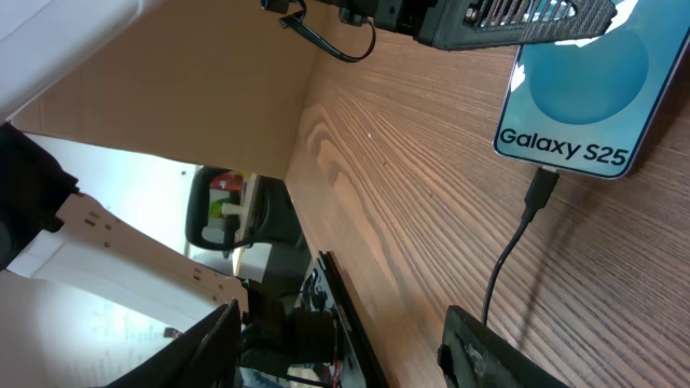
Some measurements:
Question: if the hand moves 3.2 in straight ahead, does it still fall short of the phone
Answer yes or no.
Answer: yes

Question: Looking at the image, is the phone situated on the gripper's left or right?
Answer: right

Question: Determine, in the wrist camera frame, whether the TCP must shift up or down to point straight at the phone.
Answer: up

